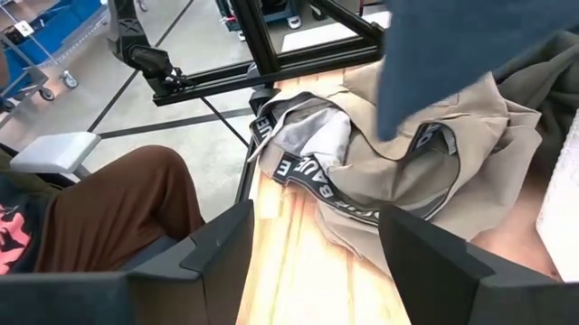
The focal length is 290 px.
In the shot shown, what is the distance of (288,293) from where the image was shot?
309 millimetres

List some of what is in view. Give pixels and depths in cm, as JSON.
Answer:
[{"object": "beige garment", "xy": [478, 110], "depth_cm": 29.4}]

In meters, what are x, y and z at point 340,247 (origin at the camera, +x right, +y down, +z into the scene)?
(0.055, 0.093, 0.325)

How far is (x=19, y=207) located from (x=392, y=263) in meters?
0.754

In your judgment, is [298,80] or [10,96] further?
[10,96]

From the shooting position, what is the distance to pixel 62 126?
2.539 m

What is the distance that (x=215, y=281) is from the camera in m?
0.066

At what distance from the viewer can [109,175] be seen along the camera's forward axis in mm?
663

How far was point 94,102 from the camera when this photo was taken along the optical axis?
8.764ft

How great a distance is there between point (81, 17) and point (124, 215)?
4142 millimetres

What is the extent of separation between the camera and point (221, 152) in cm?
162.9

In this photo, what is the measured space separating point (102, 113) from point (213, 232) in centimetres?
286.6

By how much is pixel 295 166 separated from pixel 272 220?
0.075 metres

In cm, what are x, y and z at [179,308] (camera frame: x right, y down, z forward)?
(-1.9, 2.4, 4.9)

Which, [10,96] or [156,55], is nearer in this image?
[156,55]

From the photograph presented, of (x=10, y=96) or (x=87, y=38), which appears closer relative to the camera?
(x=10, y=96)

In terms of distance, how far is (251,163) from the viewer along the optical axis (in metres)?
0.455

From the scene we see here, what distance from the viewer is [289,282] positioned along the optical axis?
316mm
